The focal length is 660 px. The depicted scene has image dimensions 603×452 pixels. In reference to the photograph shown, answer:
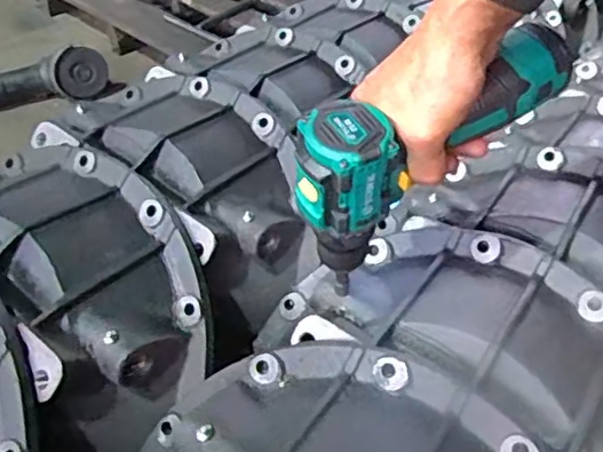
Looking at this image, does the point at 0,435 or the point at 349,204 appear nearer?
the point at 349,204

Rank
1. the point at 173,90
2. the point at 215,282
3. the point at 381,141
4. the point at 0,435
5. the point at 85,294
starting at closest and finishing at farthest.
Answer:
the point at 381,141, the point at 0,435, the point at 85,294, the point at 215,282, the point at 173,90

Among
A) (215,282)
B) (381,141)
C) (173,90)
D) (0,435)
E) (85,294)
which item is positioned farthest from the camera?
(173,90)

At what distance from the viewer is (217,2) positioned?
1.483 m

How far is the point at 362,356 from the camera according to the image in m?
0.485

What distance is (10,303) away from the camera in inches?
21.11

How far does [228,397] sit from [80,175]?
11.25 inches

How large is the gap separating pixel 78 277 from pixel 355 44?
18.51 inches

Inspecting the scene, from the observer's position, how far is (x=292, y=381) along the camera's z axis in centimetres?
50.1

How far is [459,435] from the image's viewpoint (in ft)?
1.493

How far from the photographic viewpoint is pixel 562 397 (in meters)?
0.497

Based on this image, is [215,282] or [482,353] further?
[215,282]

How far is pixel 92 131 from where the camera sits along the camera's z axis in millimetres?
694

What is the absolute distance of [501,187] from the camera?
66.0cm

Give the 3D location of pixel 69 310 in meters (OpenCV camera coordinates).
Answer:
(-0.185, 0.067, 0.537)

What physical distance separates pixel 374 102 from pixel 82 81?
0.925 metres

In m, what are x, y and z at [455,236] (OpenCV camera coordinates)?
(0.137, 0.009, 0.589)

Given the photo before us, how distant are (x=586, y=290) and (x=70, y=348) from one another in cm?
41.5

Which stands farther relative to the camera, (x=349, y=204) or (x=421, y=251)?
(x=421, y=251)

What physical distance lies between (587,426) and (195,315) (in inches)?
12.59

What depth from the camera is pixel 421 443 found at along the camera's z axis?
44.6cm

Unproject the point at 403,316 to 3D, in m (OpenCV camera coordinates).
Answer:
(0.081, 0.072, 0.531)

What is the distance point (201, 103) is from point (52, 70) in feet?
2.055
